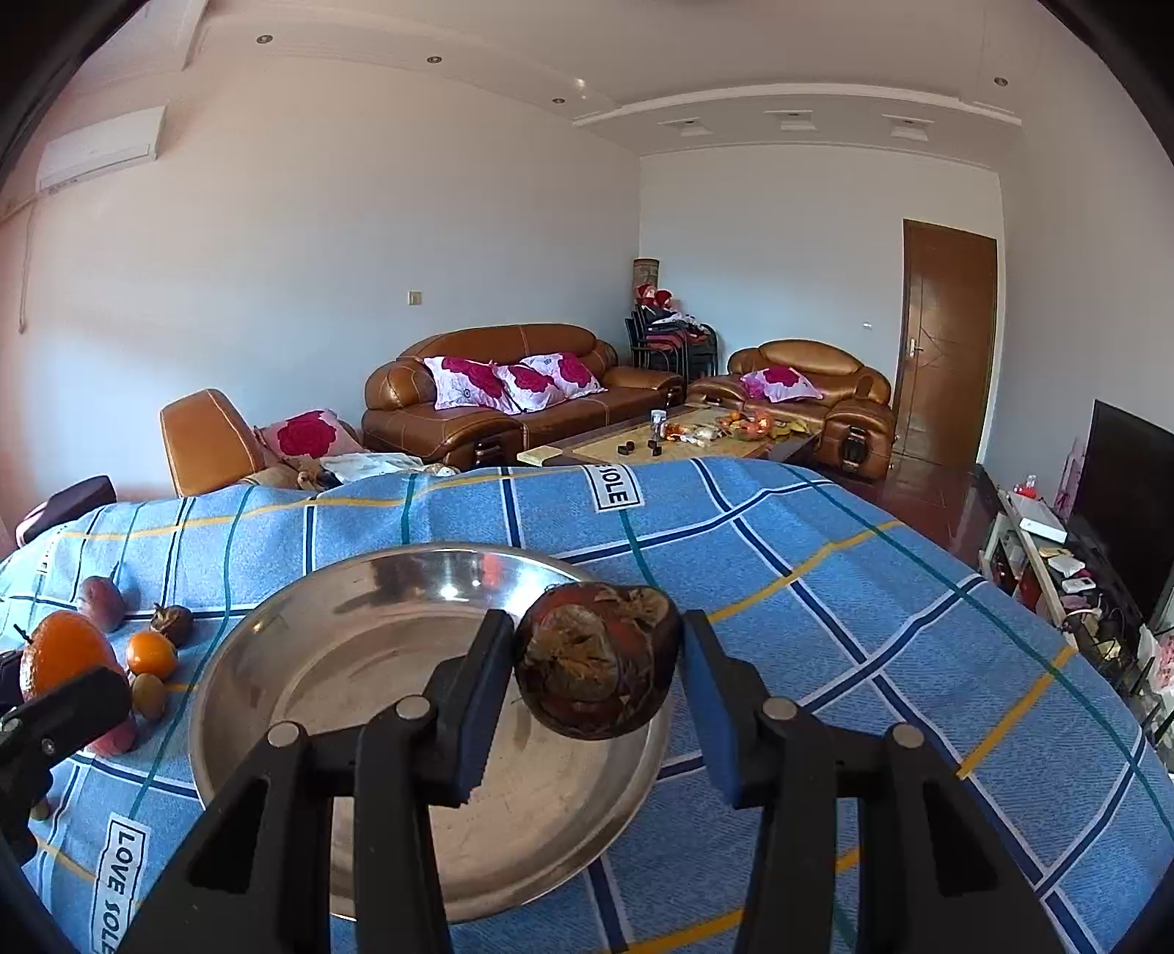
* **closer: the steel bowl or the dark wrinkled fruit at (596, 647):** The dark wrinkled fruit
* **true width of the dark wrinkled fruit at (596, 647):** 0.04 meters
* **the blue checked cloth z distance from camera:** 0.21 meters
